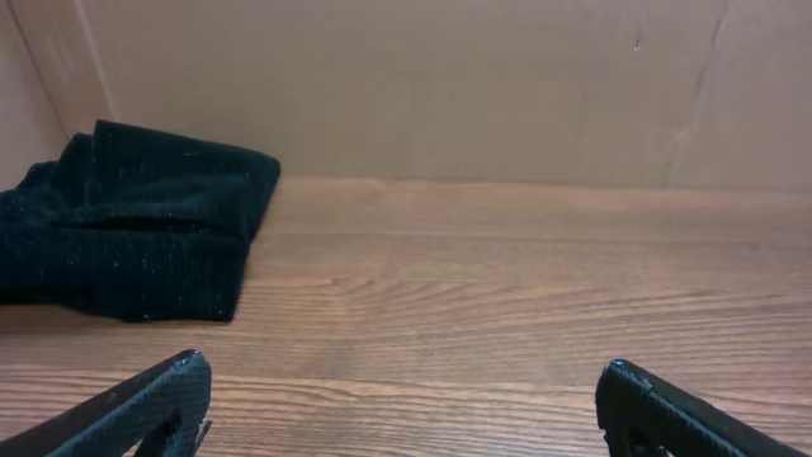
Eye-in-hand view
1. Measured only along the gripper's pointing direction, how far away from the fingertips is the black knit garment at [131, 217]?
approximately 9.6 in
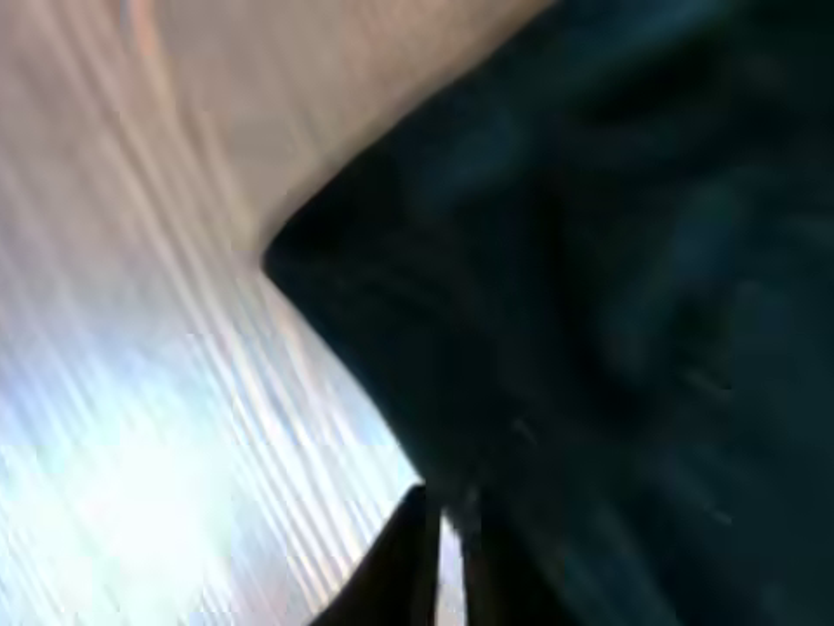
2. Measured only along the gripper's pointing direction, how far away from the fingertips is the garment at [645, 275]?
approximately 4.5 in
